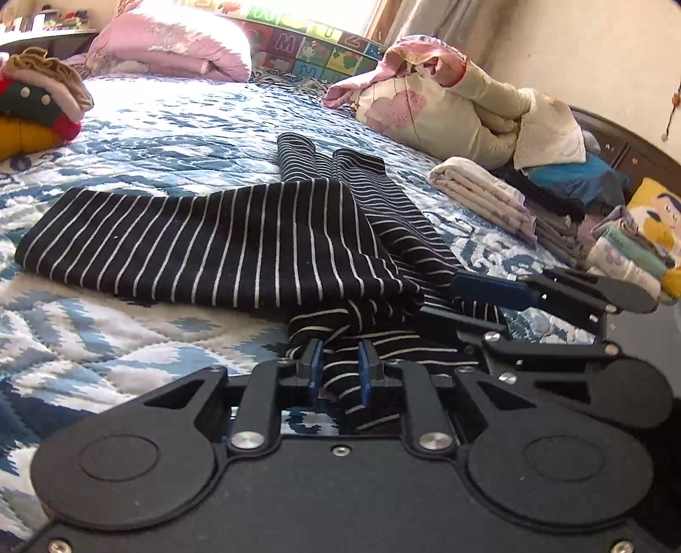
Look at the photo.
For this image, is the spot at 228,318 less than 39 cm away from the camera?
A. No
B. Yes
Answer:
B
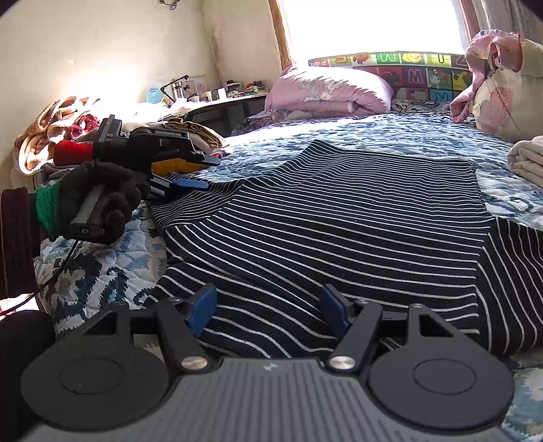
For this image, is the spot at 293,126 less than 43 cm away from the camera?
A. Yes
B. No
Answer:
B
